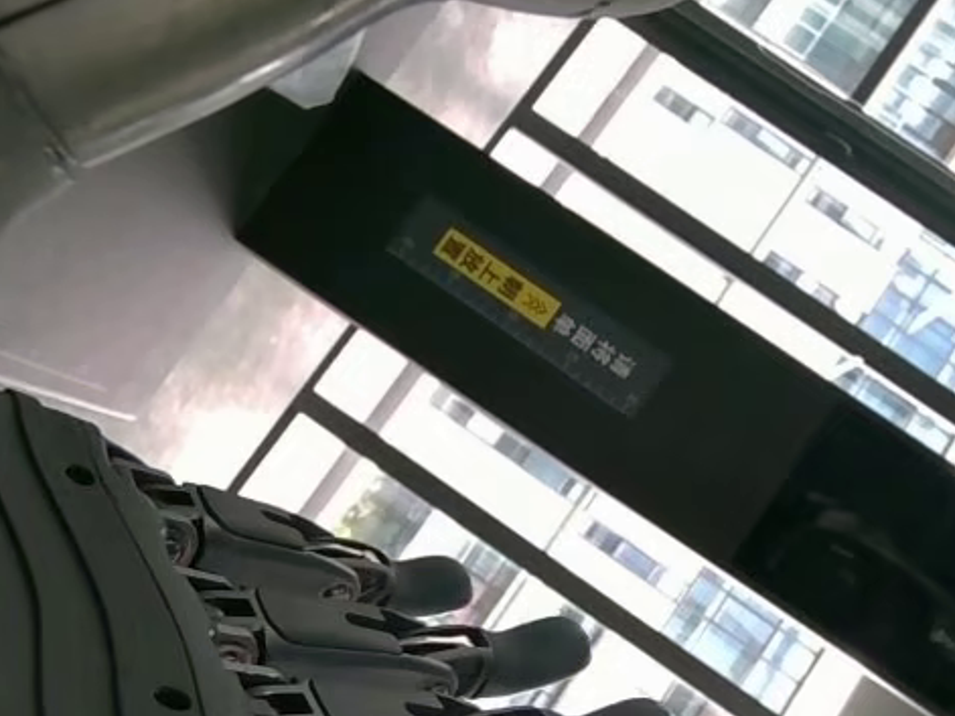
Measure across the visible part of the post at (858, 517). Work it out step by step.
Actual size ≈ 13.9 cm
Edge pixels: (796, 619), (909, 436)
Size in pixels = √((909 − 796)² + (619 − 436)²) = 215 px
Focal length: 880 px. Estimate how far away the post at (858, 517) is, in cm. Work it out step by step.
Distance = focal length × actual size ÷ size in pixels = 880 × 13.9 ÷ 215 = 56.9 cm
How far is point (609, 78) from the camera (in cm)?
273.1
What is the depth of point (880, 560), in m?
0.557
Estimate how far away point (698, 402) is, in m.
0.568
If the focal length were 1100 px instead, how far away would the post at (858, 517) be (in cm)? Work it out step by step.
Distance = focal length × actual size ÷ size in pixels = 1100 × 13.9 ÷ 215 = 71.1 cm
